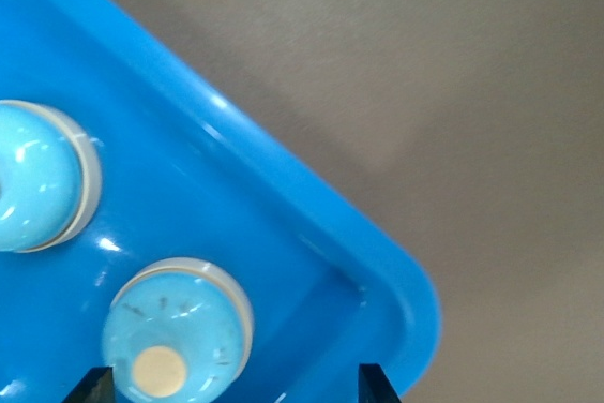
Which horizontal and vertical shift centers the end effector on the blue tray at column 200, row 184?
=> left 1.7 centimeters; up 7.3 centimeters
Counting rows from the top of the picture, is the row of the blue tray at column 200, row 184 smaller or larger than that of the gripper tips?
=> smaller
